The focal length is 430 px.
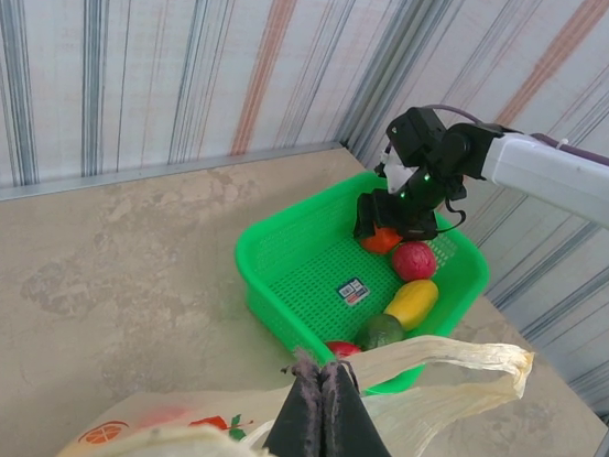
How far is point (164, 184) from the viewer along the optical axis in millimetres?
676

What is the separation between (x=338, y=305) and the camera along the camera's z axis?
629 mm

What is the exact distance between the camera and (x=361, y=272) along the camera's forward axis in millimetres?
692

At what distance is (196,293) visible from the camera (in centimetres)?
56.1

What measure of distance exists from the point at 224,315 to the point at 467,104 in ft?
1.90

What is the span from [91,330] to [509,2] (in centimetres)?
78.3

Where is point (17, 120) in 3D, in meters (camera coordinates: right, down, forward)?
(-0.356, -0.134, 0.538)

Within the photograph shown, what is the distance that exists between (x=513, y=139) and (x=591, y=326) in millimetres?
447

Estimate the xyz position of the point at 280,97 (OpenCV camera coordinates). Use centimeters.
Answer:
(-4.4, -23.8, 78.6)

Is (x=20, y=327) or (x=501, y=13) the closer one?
(x=20, y=327)

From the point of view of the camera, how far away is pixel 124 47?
553mm

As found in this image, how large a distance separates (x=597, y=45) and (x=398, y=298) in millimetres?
479

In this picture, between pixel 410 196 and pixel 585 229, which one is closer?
pixel 410 196

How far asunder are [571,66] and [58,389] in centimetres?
80.9

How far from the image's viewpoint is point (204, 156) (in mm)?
777

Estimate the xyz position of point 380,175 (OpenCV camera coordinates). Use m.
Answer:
(0.123, -0.085, 0.692)

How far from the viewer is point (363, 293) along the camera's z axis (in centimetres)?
66.2

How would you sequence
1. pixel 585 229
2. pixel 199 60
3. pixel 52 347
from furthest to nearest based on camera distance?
pixel 585 229
pixel 199 60
pixel 52 347

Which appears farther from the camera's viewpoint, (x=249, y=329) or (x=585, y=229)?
(x=585, y=229)

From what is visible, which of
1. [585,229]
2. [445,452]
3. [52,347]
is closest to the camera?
[52,347]

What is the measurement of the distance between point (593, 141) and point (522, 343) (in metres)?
0.35

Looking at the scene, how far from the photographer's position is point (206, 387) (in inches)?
19.03

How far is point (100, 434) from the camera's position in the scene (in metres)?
0.37
